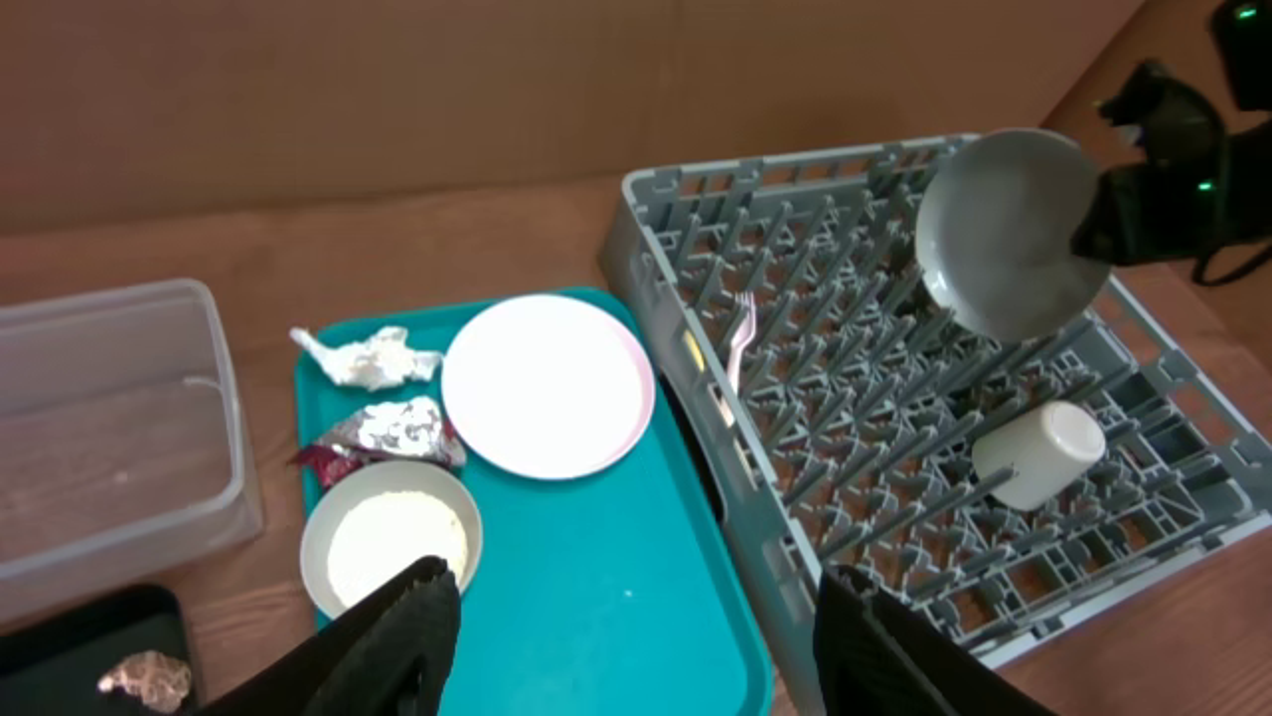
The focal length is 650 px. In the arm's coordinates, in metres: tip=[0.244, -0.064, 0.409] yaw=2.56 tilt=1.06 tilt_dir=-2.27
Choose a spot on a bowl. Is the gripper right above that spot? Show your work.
Bowl: pixel (394, 476)
Spot straight below the gripper: below the picture
Offset right in the picture ≈ -0.104 m
Offset up in the picture ≈ 0.171 m
Picture right, in the arm's axes = (cos(yaw), sin(yaw)) = (cos(2.56), sin(2.56)) = (-0.836, 0.549)
Picture up, in the arm's axes = (-sin(yaw), cos(yaw)) = (-0.549, -0.836)
Move = offset right × picture right + offset up × picture up = -0.104 × (-0.836, 0.549) + 0.171 × (-0.549, -0.836) = (-0.007, -0.200) m
New position = tip + move = (0.244, -0.064) + (-0.007, -0.200) = (0.237, -0.264) m
Distance to move = √((-0.007)² + (-0.200)²) = 0.200 m
Lined up (within 0.02 m)? 0.200 ≥ 0.02, so no
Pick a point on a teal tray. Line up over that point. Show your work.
Teal tray: pixel (607, 629)
Spot straight below the gripper: below the picture
Offset right in the picture ≈ 0.066 m
Offset up in the picture ≈ 0.079 m
Picture right, in the arm's axes = (cos(yaw), sin(yaw)) = (cos(2.56), sin(2.56)) = (-0.836, 0.549)
Picture up, in the arm's axes = (-sin(yaw), cos(yaw)) = (-0.549, -0.836)
Move = offset right × picture right + offset up × picture up = 0.066 × (-0.836, 0.549) + 0.079 × (-0.549, -0.836) = (-0.099, -0.030) m
New position = tip + move = (0.244, -0.064) + (-0.099, -0.030) = (0.145, -0.094) m
Distance to move = √((-0.099)² + (-0.030)²) = 0.103 m
Lined up already (within 0.02 m)? 0.103 ≥ 0.02, so no
